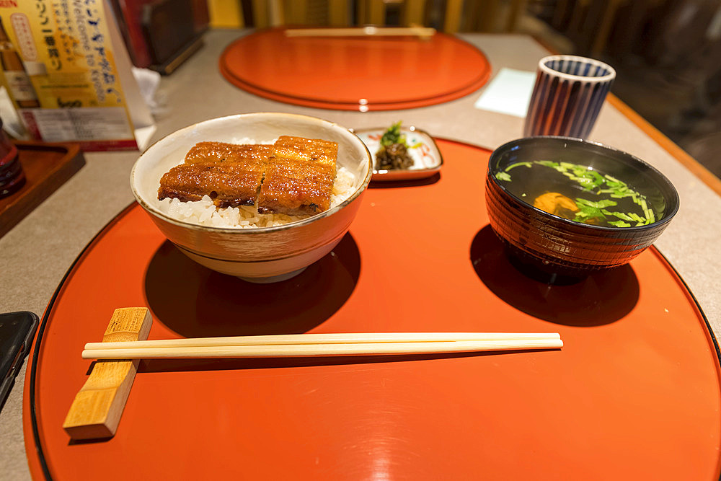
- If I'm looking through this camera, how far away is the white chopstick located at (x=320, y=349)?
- That's 9.9 inches.
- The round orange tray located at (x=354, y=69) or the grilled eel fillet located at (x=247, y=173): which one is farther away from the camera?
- The round orange tray is deeper.
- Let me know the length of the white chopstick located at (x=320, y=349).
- close to 9.8 inches
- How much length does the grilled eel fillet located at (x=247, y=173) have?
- Roughly 4.0 inches at its longest.
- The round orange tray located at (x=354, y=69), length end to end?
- Best guess, 14.1 inches.
